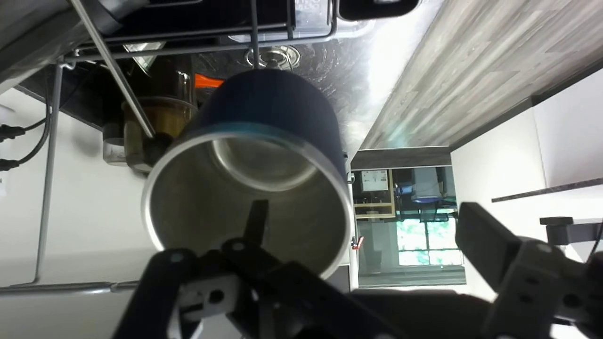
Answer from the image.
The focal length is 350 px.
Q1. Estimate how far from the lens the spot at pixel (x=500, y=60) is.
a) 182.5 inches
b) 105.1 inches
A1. b)

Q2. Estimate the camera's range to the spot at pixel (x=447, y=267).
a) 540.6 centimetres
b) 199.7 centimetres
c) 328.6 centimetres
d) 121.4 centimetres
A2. a)

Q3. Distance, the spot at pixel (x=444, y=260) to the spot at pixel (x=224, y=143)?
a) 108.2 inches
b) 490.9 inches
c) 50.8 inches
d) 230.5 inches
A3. d)

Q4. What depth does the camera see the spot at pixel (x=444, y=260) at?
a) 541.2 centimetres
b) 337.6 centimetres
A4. a)

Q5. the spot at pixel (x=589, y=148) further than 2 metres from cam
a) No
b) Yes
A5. b)

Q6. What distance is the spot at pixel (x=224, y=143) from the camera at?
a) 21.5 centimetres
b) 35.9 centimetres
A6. a)

